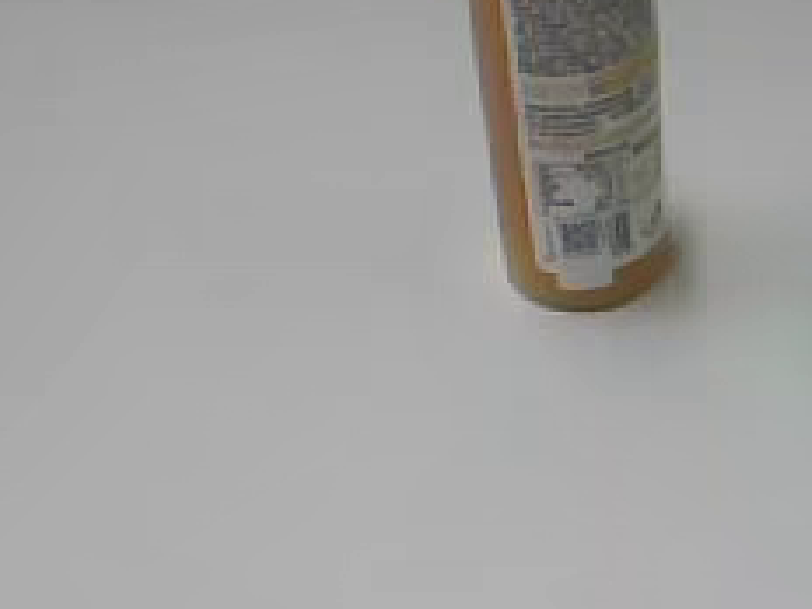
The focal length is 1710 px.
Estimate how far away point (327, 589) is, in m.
0.447
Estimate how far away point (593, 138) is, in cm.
46.8
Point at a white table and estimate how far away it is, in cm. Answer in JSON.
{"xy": [110, 603], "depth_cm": 44.7}
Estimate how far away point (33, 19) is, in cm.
64.0
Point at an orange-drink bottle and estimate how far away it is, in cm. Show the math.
Position in the image: (568, 57)
Edge pixels: (469, 20), (654, 11)
Span in the image = sqrt((654 - 469)**2 + (20 - 11)**2) = 185 px
Real span ~ 4.9 cm
Depth = focal length * real span / span in the image = 1710 * 4.9 / 185 = 45.3 cm
